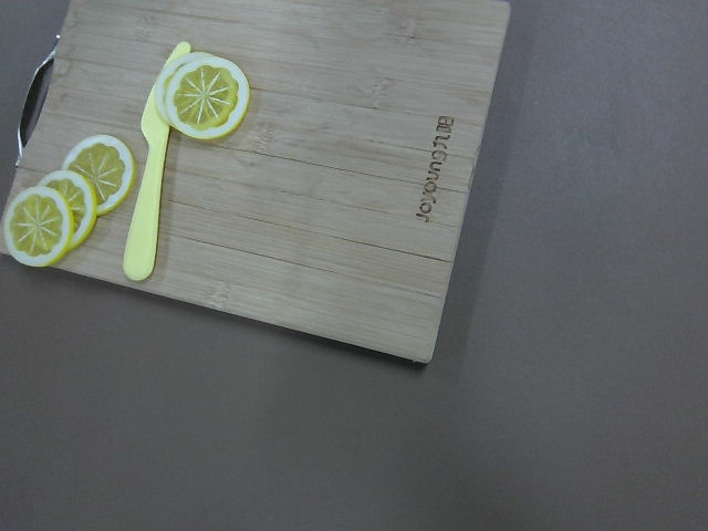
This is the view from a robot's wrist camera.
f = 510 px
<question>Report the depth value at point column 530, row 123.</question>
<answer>13.1 inches or so.</answer>
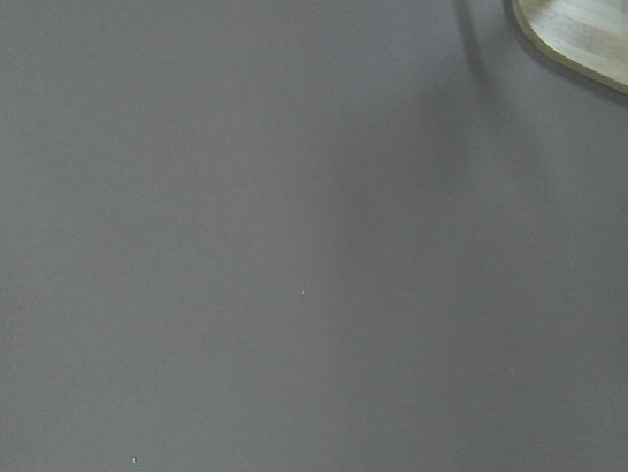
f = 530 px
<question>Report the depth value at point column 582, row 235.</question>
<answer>15.5 inches or so.</answer>
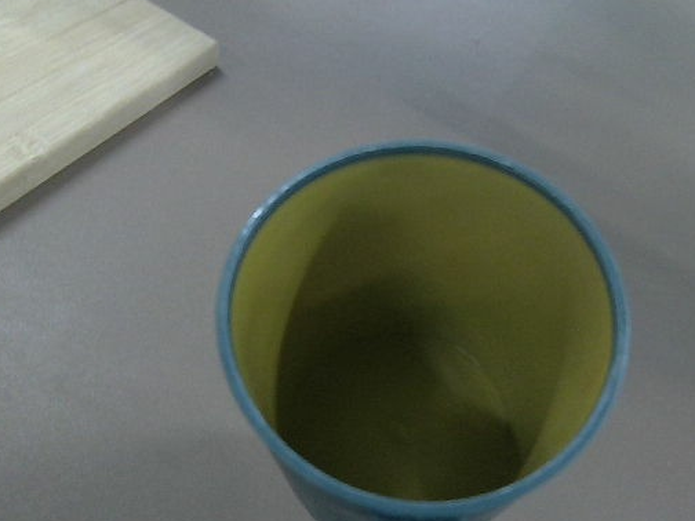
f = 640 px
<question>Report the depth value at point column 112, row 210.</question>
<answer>12.7 inches or so.</answer>
